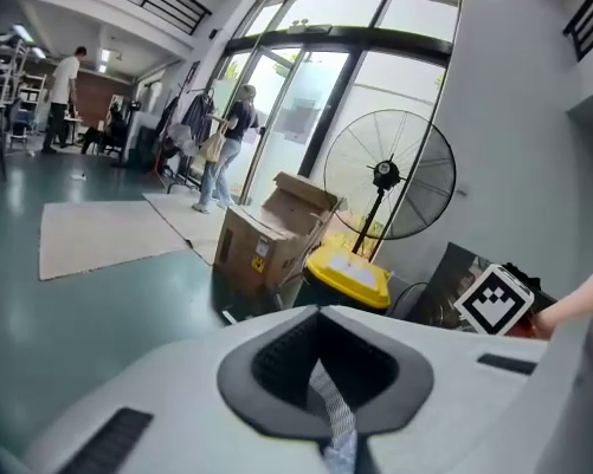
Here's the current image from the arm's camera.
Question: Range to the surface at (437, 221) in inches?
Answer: 40.6 inches

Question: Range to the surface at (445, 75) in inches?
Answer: 36.8 inches

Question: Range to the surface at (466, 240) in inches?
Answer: 37.0 inches

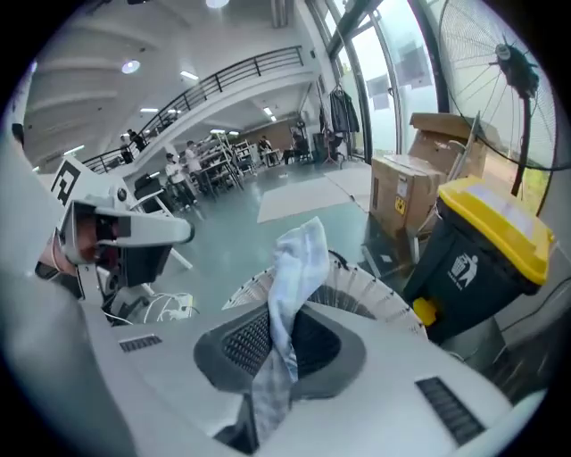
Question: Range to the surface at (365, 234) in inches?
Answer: 35.7 inches

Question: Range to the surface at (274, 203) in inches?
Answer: 69.4 inches

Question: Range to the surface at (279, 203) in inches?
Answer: 66.6 inches

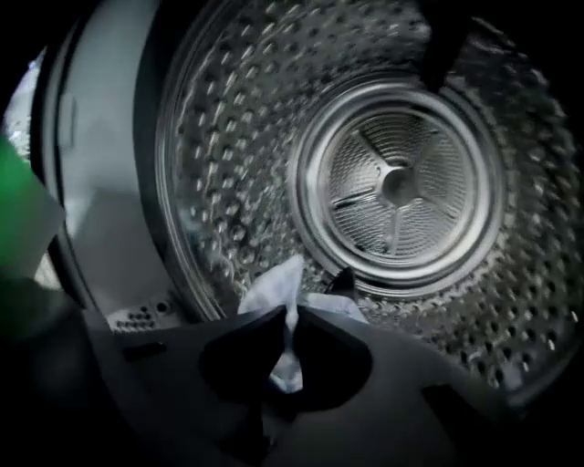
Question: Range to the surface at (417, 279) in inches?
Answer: 11.5 inches

